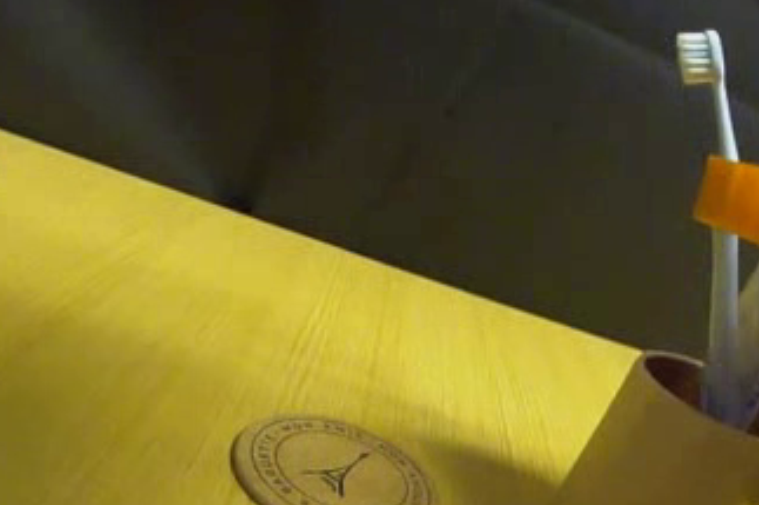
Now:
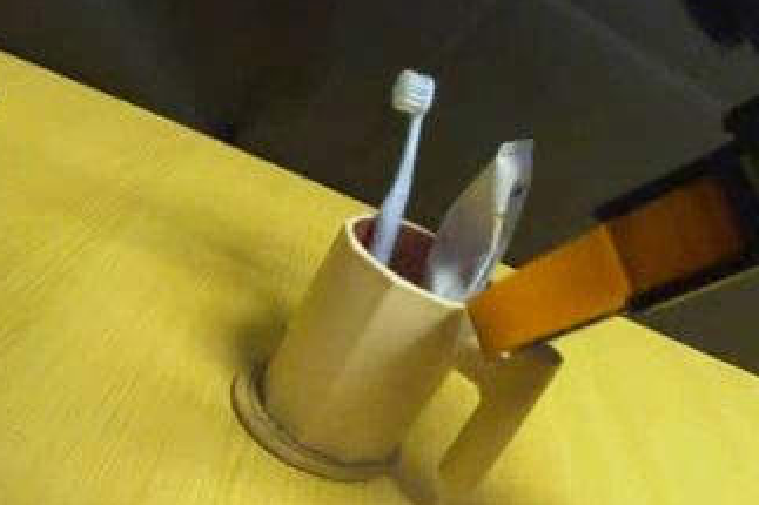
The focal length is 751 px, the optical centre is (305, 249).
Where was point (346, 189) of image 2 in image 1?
[365, 248]
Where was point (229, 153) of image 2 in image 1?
[239, 221]
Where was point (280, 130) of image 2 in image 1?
[294, 195]
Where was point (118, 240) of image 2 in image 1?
[115, 299]
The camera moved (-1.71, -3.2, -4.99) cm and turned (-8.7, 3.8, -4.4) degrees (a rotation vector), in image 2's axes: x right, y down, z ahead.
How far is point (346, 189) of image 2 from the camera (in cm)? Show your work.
Same point in image 1: (365, 248)
Lens distortion: too large to triangulate
Depth by eye ≈ 63.9 cm
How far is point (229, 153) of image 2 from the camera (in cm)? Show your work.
Same point in image 1: (239, 221)
Lens distortion: too large to triangulate
Depth by eye ≈ 62.8 cm
